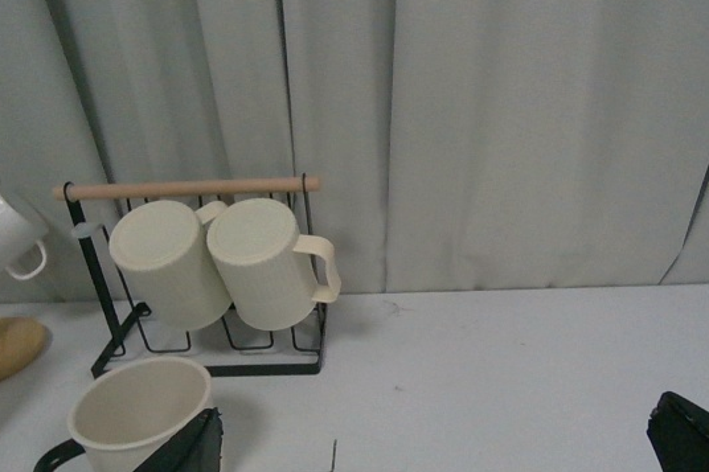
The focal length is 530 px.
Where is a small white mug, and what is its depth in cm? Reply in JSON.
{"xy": [261, 253], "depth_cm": 42.2}
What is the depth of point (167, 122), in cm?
50.7
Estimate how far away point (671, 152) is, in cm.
53.4
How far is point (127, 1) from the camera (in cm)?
44.5
